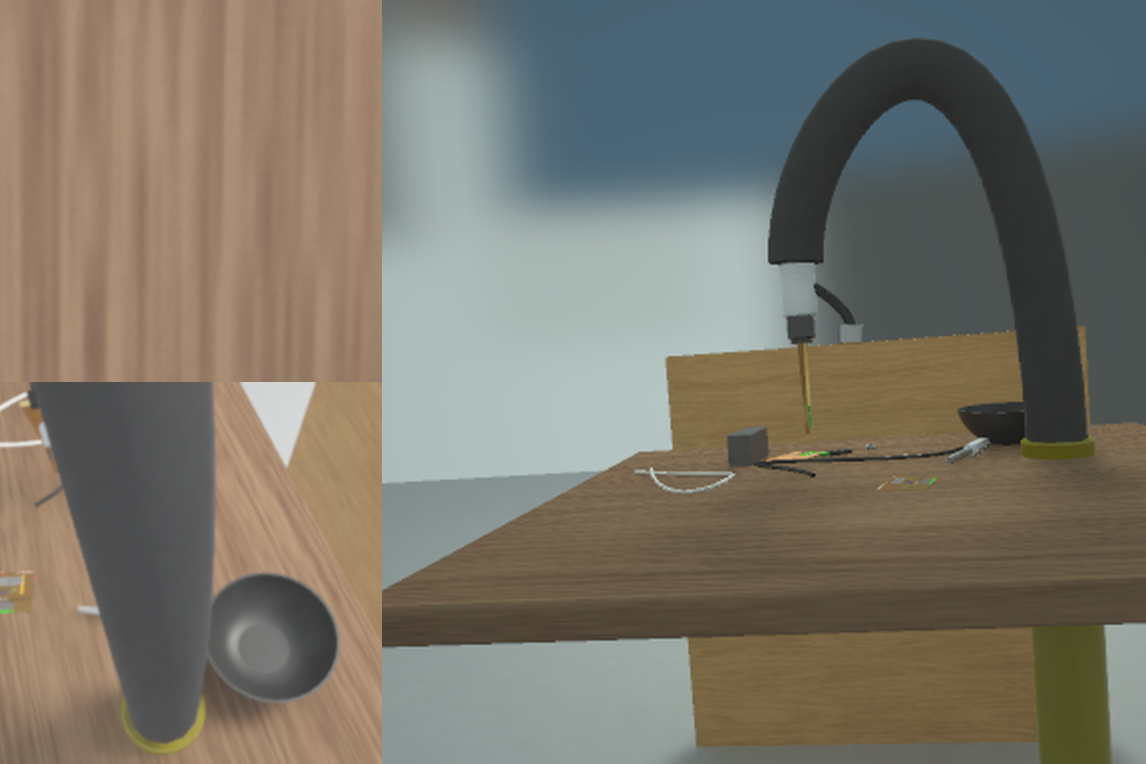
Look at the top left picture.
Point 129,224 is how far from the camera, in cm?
around 15.9 centimeters
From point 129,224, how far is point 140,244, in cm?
around 0.4 centimeters
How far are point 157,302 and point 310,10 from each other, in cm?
around 6.3 centimeters
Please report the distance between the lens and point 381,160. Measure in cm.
around 16.4 centimeters
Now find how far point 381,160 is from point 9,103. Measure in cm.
around 7.2 centimeters
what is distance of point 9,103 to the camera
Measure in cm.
around 15.4 centimeters
